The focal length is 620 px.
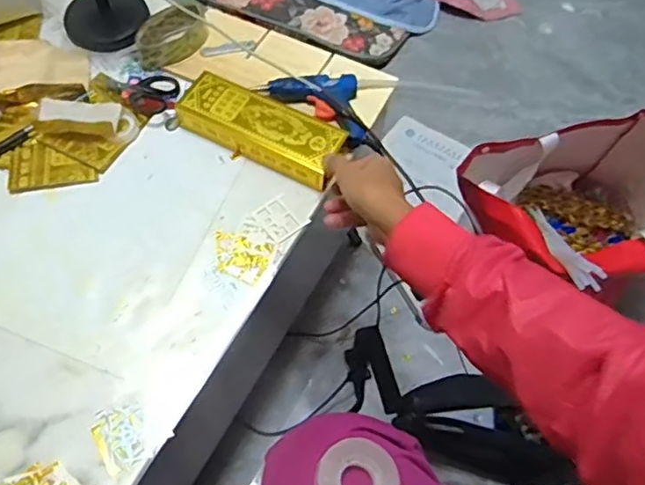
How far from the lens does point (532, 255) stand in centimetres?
79.5

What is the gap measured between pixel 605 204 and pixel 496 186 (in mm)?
302

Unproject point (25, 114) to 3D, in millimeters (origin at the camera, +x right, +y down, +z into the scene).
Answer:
(-360, -154, 732)

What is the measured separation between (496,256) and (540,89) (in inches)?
34.13

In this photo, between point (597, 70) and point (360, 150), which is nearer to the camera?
point (360, 150)

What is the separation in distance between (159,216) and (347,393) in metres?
0.423

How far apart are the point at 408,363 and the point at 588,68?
729mm

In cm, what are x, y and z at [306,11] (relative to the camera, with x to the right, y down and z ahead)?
(-3.5, -48.0, 126.4)

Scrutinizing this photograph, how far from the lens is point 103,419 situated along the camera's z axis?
571 mm

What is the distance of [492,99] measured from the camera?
121.0 centimetres

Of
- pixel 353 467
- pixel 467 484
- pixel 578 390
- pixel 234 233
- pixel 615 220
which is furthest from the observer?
pixel 615 220

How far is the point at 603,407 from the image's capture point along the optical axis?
38.3 cm

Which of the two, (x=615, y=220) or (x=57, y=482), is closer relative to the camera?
(x=57, y=482)

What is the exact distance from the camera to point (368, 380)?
37.20 inches

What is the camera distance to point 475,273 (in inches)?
18.30

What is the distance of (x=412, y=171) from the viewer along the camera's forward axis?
1.148 metres

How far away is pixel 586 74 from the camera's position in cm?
124.1

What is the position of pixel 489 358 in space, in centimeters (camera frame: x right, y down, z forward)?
(12.0, 8.3, 45.7)

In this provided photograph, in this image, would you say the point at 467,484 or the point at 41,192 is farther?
the point at 467,484

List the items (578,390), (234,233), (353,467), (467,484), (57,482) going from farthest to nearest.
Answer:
1. (467,484)
2. (234,233)
3. (57,482)
4. (353,467)
5. (578,390)

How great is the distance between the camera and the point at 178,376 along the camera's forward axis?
1.937 feet

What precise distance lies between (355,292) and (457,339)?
56.4 centimetres

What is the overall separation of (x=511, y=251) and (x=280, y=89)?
0.364m
